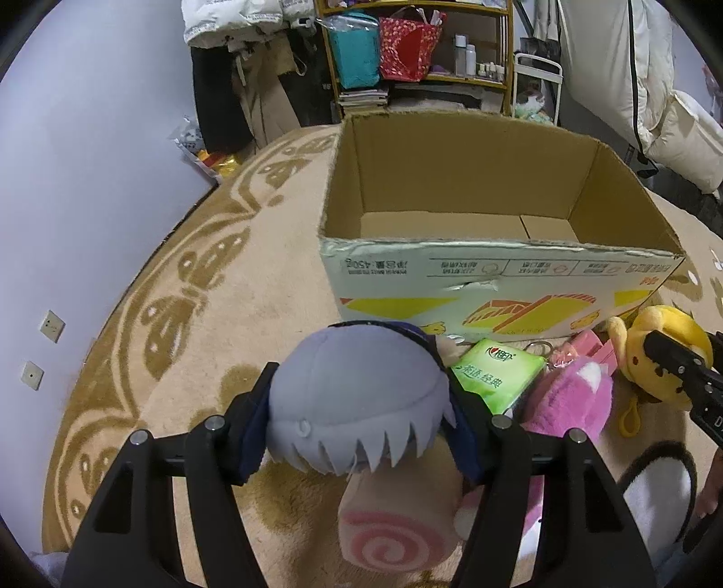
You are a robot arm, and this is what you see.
please estimate depth for the spot at (474, 296)
(Unit: metres) Reply in plain English.
Close to 0.133 meters.
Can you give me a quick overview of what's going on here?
An open, empty cardboard box sits on a patterned tan cloth, with soft toys and a green packet in front of it. Black gripper arms reach in from the bottom and the right edge. Behind the box are hanging clothes and a shelf holding bags and bottles.
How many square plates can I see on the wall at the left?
There are two square plates on the left wall.
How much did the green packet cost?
I can't tell its price from here.
distance camera the empty cardboard box located at (475, 190)
(Unit: metres) Reply in plain English.
Depth: 0.236 meters.
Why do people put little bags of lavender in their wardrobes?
Lavender keeps clothes smelling fresh and can help keep moths away.
How much distance separates the camera from the spot at (359, 416), in metres? Reply in plain English.
Around 0.076 meters.
